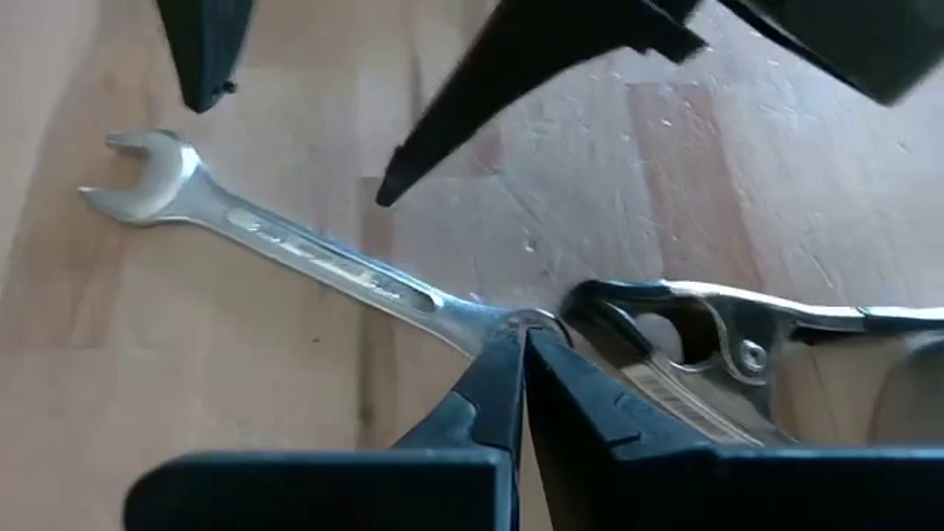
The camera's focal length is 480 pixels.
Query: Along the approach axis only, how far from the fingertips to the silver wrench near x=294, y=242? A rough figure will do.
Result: 0.03 m.
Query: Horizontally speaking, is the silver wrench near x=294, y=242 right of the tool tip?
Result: No.
